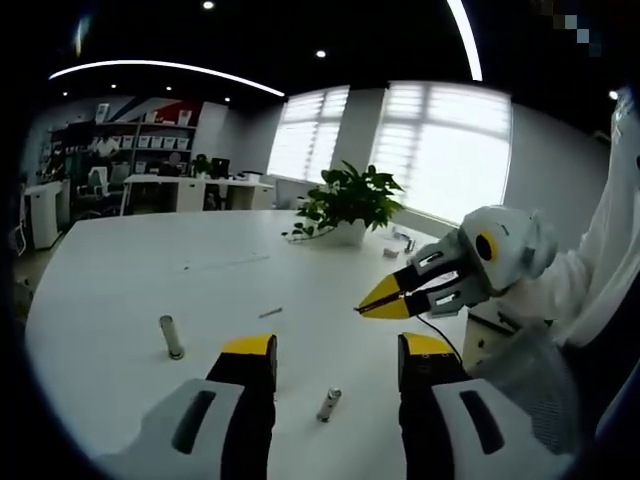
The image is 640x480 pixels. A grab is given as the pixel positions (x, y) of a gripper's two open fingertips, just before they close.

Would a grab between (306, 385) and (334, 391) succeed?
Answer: No

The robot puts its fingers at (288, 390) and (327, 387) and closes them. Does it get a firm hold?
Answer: No

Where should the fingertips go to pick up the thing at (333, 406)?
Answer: [[325, 392], [332, 419]]

